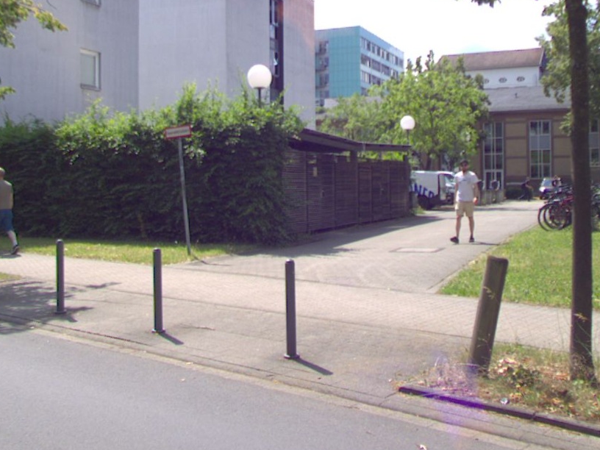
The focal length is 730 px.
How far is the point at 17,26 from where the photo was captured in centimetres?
1189

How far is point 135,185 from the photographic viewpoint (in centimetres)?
1726

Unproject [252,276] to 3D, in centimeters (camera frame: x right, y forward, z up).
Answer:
(-71, 1106, -74)

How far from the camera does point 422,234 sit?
18920 mm

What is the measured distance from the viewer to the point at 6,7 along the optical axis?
10731 millimetres

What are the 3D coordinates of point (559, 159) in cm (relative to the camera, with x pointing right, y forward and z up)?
(2323, 6560, 569)

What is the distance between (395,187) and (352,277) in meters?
17.2

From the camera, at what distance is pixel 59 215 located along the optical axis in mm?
17998

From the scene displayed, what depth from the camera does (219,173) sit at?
637 inches

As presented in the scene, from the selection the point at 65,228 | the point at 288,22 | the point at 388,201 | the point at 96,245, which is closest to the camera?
the point at 96,245

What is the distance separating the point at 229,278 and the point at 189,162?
5549 millimetres

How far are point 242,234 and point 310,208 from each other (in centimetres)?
301

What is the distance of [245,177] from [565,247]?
665cm

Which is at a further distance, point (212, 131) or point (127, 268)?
point (212, 131)

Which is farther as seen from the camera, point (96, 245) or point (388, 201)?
point (388, 201)

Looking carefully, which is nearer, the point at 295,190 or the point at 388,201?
the point at 295,190

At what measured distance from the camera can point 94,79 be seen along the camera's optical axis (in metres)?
31.1

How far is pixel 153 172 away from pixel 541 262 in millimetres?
9050

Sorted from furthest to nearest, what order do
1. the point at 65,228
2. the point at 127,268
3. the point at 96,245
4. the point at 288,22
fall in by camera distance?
1. the point at 288,22
2. the point at 65,228
3. the point at 96,245
4. the point at 127,268

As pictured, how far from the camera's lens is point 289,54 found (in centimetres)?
5138

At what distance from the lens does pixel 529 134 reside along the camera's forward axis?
66.6m

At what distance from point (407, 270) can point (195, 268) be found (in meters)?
3.44

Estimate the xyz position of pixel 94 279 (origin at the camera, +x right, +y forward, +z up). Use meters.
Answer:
(-3.07, 11.02, -0.77)
